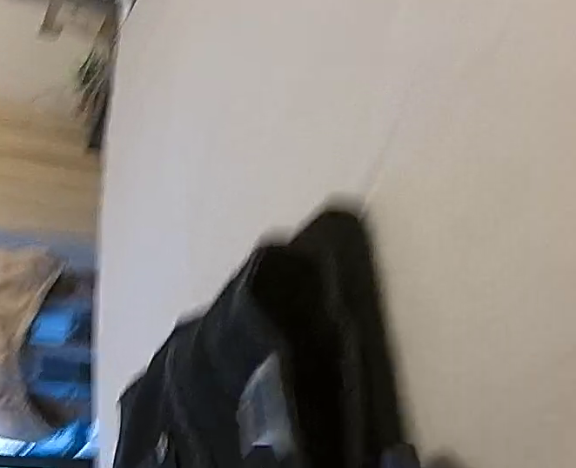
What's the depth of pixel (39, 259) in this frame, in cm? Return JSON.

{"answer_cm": 138.0}

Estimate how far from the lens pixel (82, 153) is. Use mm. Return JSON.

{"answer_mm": 2059}

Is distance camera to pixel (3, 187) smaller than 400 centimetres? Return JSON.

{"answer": true}

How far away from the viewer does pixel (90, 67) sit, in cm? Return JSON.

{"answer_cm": 191.3}

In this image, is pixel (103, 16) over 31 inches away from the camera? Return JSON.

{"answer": true}

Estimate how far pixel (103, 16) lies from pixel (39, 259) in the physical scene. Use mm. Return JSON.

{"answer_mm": 1003}

